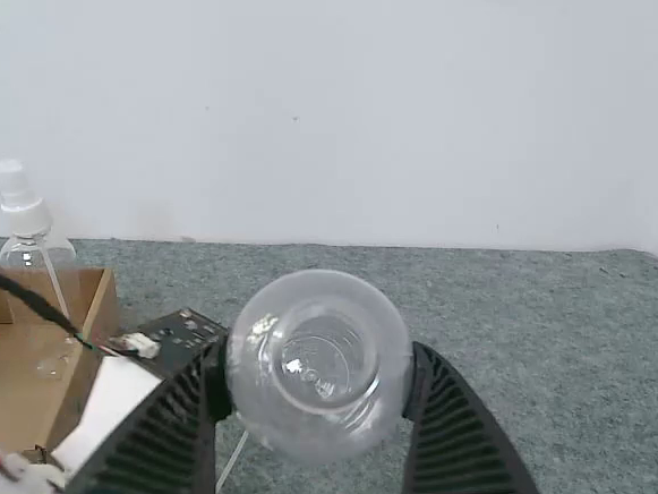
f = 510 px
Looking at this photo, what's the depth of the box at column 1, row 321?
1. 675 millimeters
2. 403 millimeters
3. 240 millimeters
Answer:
2.
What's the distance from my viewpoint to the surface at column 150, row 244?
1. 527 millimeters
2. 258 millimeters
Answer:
1.
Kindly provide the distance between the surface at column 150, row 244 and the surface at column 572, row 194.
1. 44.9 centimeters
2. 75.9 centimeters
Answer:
1.
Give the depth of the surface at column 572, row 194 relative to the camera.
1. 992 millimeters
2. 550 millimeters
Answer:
2.
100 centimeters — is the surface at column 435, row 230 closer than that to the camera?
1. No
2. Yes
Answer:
2.
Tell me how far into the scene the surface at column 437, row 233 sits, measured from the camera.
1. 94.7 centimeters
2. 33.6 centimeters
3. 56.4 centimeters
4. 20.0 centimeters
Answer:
3.
